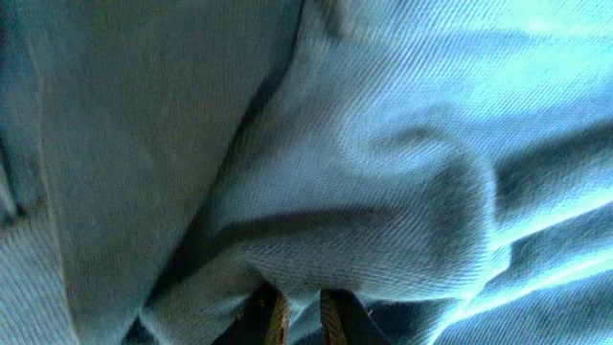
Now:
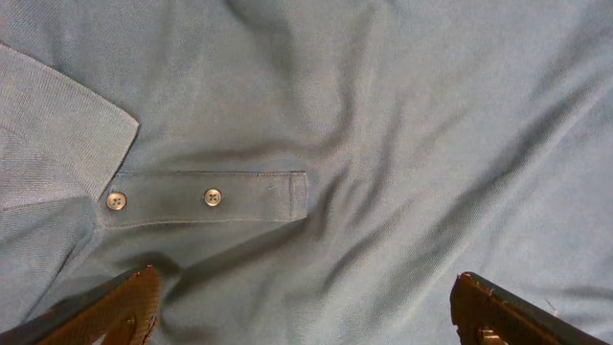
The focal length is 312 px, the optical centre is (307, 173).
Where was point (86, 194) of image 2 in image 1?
out of view
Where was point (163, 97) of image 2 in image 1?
out of view
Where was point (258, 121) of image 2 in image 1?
out of view
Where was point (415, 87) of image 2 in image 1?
out of view
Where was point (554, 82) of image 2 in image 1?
out of view
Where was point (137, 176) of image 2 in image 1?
out of view
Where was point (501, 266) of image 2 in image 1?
out of view
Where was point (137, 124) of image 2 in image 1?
out of view
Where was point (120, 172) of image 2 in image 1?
out of view
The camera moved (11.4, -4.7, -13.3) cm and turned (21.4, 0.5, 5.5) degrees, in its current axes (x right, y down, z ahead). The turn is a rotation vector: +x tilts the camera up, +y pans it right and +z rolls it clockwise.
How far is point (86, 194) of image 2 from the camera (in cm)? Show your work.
In image 1: out of view, so can't triangulate
Depth ~ 20.7 cm
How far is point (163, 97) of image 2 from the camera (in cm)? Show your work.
In image 1: out of view, so can't triangulate
Depth ~ 21.0 cm
